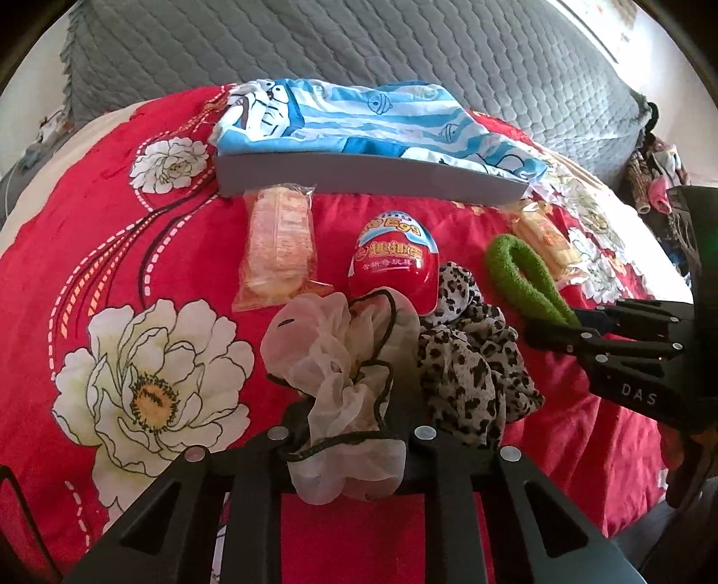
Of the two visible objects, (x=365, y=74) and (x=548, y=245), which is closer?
(x=548, y=245)

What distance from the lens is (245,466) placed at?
62mm

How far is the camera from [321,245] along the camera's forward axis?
177 millimetres

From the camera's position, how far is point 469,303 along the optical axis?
0.479ft

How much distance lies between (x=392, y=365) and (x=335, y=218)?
131 mm

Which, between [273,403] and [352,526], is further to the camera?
[273,403]

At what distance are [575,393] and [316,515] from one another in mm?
172

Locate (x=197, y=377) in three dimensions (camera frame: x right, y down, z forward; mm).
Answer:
(-82, 36, 124)

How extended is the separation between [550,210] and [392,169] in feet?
0.68

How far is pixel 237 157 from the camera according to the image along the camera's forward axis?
16.6 centimetres

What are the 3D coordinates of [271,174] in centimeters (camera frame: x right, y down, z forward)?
(-6.3, -10.0, 18.5)

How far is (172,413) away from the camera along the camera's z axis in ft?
0.37

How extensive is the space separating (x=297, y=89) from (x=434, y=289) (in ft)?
1.12

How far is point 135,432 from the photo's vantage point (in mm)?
97

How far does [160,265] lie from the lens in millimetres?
146

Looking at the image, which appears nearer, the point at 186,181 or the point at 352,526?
the point at 352,526

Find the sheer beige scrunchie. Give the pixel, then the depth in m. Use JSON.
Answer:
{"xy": [341, 369], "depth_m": 0.092}

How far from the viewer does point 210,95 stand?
0.30m
